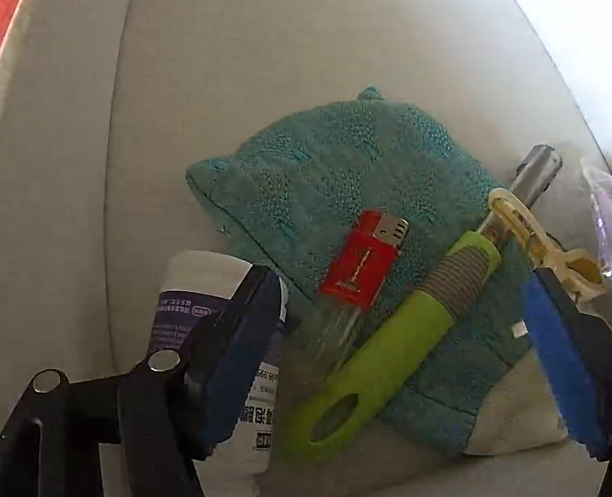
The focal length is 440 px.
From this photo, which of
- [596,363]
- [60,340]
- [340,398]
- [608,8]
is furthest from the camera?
[608,8]

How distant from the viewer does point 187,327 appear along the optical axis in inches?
5.33

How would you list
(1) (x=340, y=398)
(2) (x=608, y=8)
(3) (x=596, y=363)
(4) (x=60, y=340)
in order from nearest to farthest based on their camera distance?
1. (3) (x=596, y=363)
2. (4) (x=60, y=340)
3. (1) (x=340, y=398)
4. (2) (x=608, y=8)

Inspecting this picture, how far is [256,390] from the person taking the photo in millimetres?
139

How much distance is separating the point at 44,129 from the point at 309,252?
11.5 cm

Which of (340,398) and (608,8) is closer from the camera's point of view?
(340,398)

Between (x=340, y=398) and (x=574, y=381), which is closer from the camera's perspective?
(x=574, y=381)

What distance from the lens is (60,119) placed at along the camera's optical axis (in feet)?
0.454

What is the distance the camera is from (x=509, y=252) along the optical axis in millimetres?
186

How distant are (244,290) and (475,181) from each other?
0.135 m

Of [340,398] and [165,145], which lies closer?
[340,398]

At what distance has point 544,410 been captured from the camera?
0.510ft

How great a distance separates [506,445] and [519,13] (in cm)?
30.3

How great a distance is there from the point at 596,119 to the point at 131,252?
28.5 cm

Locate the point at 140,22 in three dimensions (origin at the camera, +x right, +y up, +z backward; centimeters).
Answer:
(-11.0, 13.1, -23.3)

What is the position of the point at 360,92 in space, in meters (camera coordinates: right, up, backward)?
(0.028, 0.083, -0.221)

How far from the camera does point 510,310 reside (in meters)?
0.182

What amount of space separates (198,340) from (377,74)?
0.199m

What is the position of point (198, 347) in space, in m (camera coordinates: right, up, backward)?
(-0.023, -0.021, -0.090)

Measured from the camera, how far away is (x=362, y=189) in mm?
190

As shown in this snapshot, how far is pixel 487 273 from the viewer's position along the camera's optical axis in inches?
7.05

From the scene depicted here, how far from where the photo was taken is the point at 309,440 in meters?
0.149

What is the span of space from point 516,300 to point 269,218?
116 millimetres
